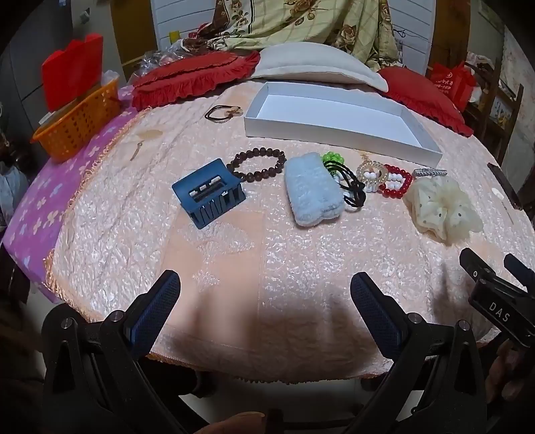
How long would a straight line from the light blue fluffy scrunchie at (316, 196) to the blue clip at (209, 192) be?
108 millimetres

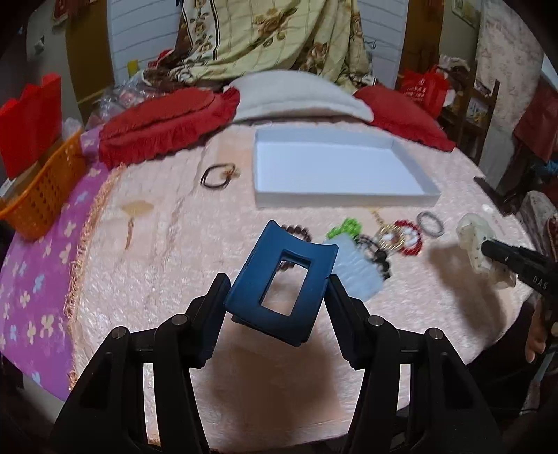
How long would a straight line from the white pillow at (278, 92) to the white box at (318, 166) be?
260 millimetres

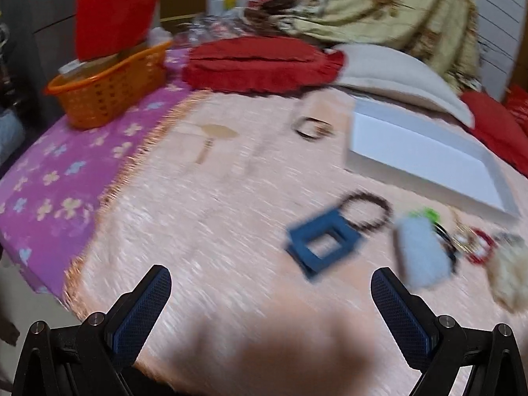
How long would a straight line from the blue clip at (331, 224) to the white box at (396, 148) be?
241 millimetres

